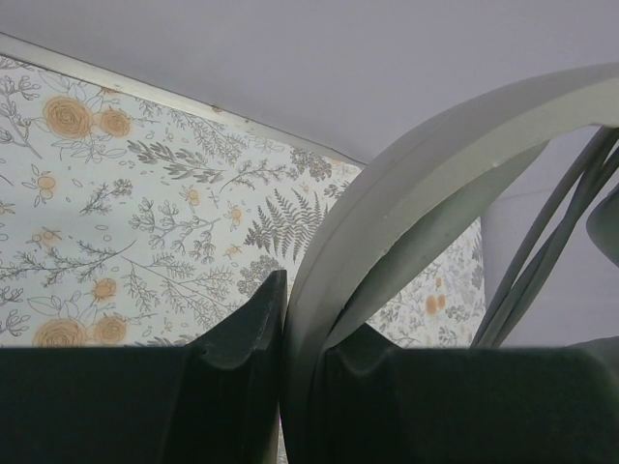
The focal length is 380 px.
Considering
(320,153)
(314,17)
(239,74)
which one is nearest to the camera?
(314,17)

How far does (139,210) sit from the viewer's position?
1.257ft

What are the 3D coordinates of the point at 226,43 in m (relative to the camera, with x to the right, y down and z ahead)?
(-0.071, -0.183, 0.359)

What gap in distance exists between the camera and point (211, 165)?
443 mm

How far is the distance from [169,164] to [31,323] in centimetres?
19.7

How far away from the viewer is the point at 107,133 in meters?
0.37

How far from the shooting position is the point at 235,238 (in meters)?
0.46

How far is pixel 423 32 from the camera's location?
34.2 cm

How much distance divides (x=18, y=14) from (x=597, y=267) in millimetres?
1003

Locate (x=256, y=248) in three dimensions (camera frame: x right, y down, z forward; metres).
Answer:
(-0.056, 0.017, 0.474)

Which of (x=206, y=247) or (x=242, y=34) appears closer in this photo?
(x=242, y=34)

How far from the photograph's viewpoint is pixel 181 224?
41.1 centimetres

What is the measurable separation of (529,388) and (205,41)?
0.39 m

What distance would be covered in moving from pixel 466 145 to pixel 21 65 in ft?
1.31

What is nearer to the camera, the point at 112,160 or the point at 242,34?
the point at 242,34

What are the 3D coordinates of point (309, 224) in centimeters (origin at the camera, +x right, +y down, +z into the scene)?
(1.1, -1.5, 53.9)

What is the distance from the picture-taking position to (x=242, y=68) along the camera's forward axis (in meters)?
0.40

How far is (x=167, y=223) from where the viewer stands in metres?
0.40

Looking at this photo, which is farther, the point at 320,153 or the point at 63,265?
the point at 320,153

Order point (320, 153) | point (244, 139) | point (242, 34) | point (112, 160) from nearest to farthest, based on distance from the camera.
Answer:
point (242, 34), point (112, 160), point (244, 139), point (320, 153)

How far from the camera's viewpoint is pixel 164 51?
371 mm

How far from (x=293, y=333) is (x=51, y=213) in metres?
0.33

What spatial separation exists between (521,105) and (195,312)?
390 millimetres
